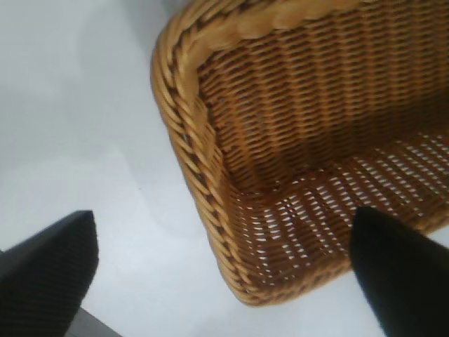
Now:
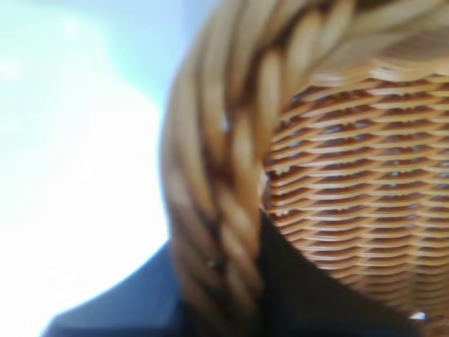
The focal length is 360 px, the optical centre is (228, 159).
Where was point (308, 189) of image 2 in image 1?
[232, 109]
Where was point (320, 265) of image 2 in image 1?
[252, 152]
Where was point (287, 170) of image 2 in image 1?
[217, 101]
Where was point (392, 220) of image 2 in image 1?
[283, 115]
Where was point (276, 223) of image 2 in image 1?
[220, 133]
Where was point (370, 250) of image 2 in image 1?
[277, 136]
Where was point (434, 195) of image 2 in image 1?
[300, 95]
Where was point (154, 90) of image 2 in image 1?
[131, 74]
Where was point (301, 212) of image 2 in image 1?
[232, 123]
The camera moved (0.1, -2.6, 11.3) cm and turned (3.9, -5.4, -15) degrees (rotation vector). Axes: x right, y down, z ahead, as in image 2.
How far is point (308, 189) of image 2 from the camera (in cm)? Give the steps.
Same point in image 1: (232, 109)
Lens distortion: small
Without the rotation = (232, 109) rotated by (-3.9, 5.4, 15) degrees = (275, 140)
Parallax in y = 140 − 189 = -49 px
Pixels from centre = 140 − 159 = -19 px
Depth = (focal length × move down − pixels from centre × move ahead) / parallax = (360 × (-2.6) − (-19) × 11.3) / (-49) = (-936 − (-214.7)) / (-49) = -721.3 / (-49) = 14.7 cm
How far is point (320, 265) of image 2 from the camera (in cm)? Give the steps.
Same point in image 1: (252, 152)
Lens distortion: small
Without the rotation = (252, 152) rotated by (-3.9, 5.4, 15) degrees = (284, 187)
Parallax in y = 187 − 265 = -78 px
Pixels from centre = 187 − 159 = 28 px
Depth = (focal length × move down − pixels from centre × move ahead) / parallax = (360 × (-2.6) − 28 × 11.3) / (-78) = (-936 − 316.4) / (-78) = -1252.4 / (-78) = 16.1 cm
